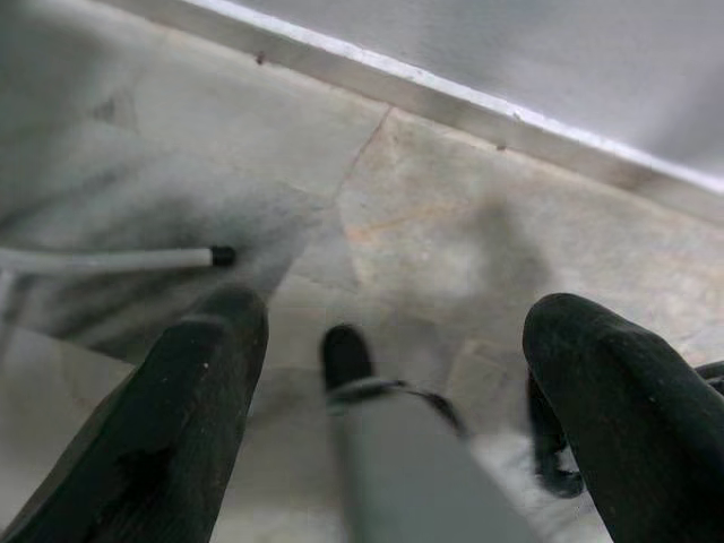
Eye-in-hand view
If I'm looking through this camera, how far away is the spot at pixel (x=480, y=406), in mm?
Close to 654 millimetres.
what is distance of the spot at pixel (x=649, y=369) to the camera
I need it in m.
I'd estimate 0.066 metres.
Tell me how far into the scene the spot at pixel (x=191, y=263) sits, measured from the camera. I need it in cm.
Roughly 63.0 centimetres from the viewpoint.
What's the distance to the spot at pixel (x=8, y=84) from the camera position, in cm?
About 72.1 centimetres.
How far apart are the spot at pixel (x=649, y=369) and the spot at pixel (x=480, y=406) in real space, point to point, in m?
approx 0.626 metres
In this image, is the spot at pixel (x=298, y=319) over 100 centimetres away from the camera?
No.
